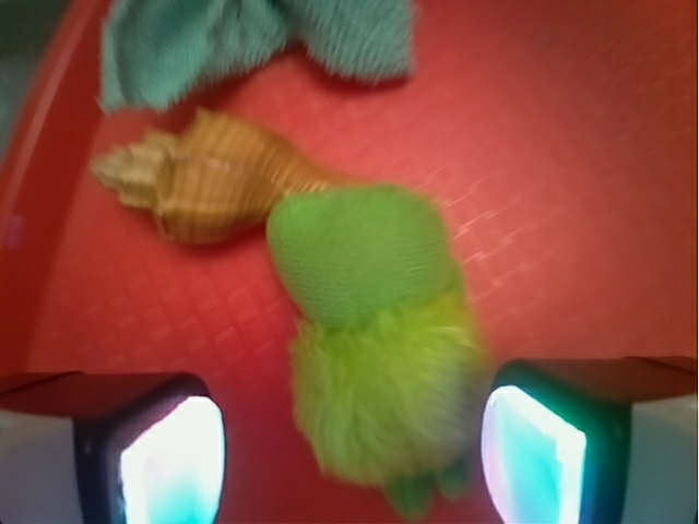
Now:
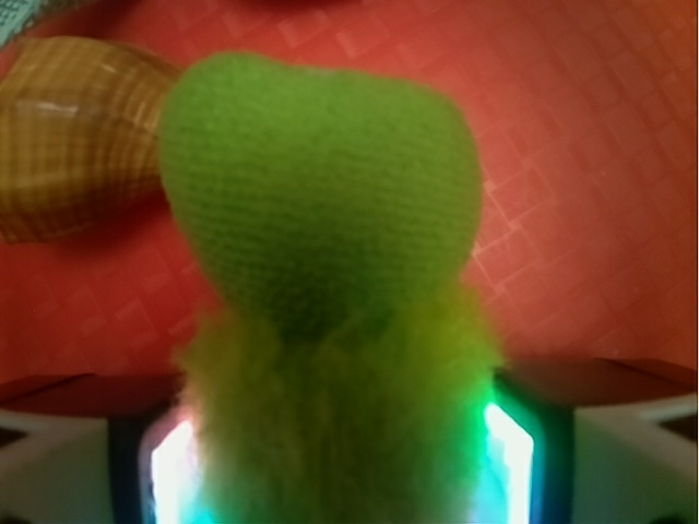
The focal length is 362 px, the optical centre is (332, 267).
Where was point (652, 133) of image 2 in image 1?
[607, 178]
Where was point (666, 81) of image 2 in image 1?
[621, 140]
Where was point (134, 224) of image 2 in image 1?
[243, 236]
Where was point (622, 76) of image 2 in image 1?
[585, 139]
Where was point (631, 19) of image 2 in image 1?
[596, 95]
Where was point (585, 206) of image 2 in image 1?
[557, 229]
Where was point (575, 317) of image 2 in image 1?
[550, 306]
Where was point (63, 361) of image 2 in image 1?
[183, 332]
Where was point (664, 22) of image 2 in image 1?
[623, 95]
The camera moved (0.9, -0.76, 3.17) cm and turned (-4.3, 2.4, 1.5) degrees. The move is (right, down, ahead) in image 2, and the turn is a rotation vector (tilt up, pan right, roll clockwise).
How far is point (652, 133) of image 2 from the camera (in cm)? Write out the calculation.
Match in image 1: (607, 178)
Lens distortion: too large to triangulate
Depth ≈ 6.4 cm
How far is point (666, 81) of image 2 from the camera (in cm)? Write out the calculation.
Match in image 1: (621, 140)
Lens distortion: too large to triangulate
Depth ≈ 6.4 cm
